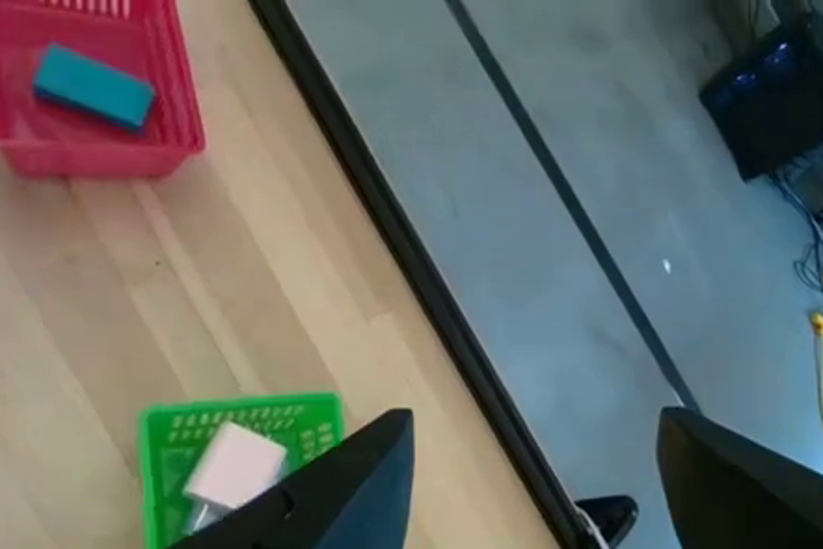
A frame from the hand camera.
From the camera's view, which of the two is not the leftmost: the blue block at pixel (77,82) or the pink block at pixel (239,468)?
the pink block

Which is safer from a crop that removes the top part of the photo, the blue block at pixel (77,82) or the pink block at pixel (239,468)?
the pink block

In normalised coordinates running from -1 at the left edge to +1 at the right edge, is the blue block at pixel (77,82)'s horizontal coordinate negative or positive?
negative

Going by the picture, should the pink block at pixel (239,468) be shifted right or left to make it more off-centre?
left

